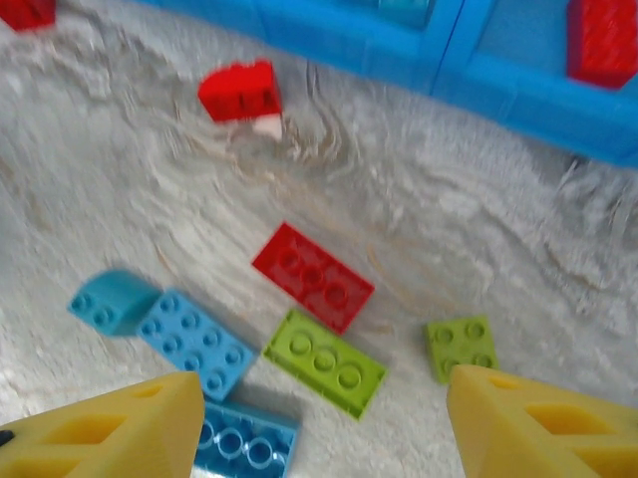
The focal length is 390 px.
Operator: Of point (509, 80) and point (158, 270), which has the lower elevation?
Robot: Point (158, 270)
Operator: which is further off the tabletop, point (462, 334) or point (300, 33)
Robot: Point (300, 33)
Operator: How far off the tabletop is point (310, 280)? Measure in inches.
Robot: Roughly 0.8 inches
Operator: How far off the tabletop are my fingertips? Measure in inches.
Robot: Roughly 5.3 inches
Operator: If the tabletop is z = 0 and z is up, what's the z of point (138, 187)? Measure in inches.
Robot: Roughly 0.0 inches
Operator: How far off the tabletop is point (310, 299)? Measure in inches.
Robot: Roughly 0.7 inches
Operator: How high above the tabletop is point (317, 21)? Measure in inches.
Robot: Roughly 2.1 inches
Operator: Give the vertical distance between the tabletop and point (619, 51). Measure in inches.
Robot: Roughly 0.9 inches
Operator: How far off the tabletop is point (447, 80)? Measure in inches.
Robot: Roughly 1.8 inches
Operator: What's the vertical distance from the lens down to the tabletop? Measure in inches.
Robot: Roughly 9.2 inches
